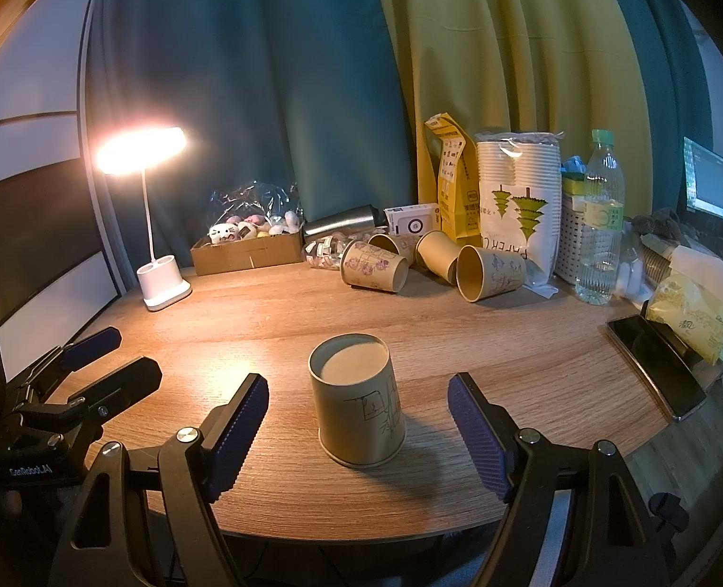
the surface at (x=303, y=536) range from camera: 14.3 cm
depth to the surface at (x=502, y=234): 40.1 cm
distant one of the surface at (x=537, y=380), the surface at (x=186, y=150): the surface at (x=186, y=150)
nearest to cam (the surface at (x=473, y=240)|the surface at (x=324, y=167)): the surface at (x=473, y=240)
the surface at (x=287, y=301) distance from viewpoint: 44.7 cm
